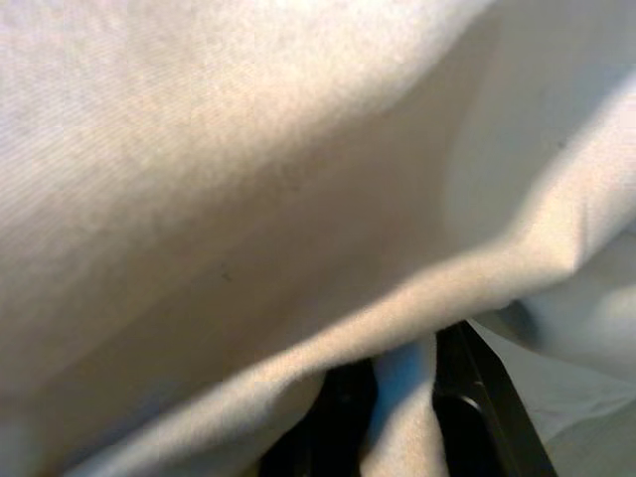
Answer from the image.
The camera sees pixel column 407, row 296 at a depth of 6.4 cm.
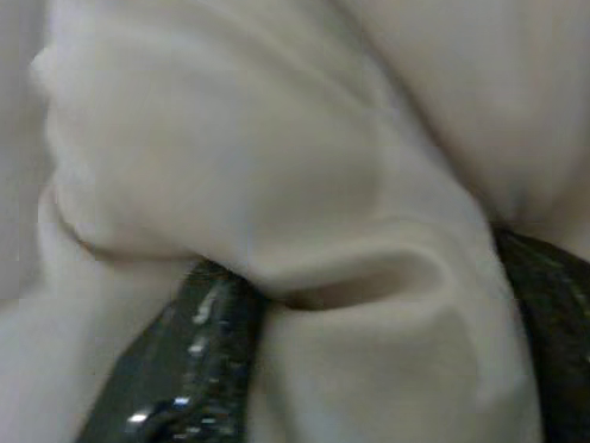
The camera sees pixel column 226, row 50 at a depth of 8.0 cm.
